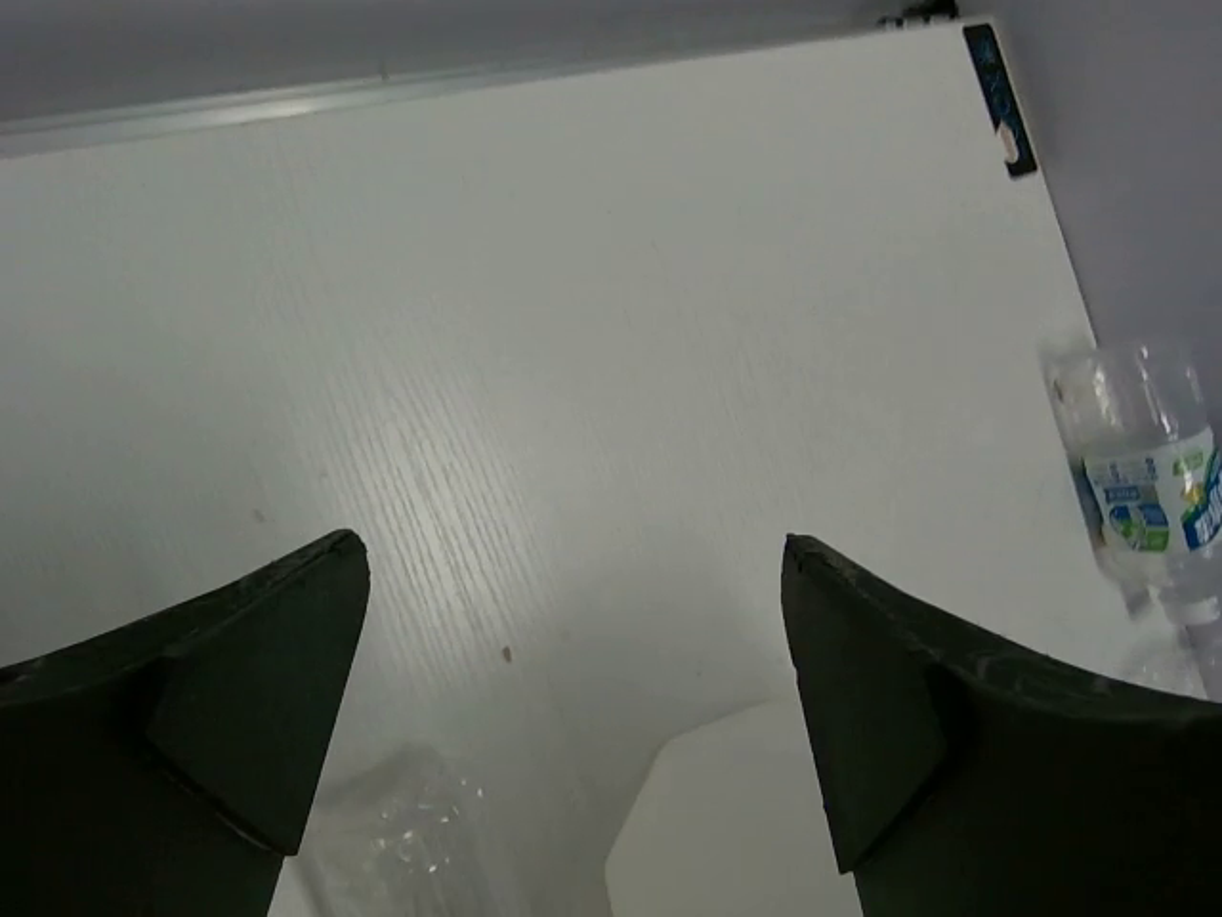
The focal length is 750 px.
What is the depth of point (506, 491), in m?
0.340
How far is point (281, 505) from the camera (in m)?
0.299
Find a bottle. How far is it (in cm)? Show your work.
Position in the image: (1131, 405)
Endpoints: (1112, 346), (1191, 623)
Apparent span = √((1191 - 1112)² + (623 - 346)²) = 288 px
True span ≈ 19.6 cm
Depth = focal length · true span / apparent span = 750 · 19.6 / 288 = 51.0 cm
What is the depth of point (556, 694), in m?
0.341
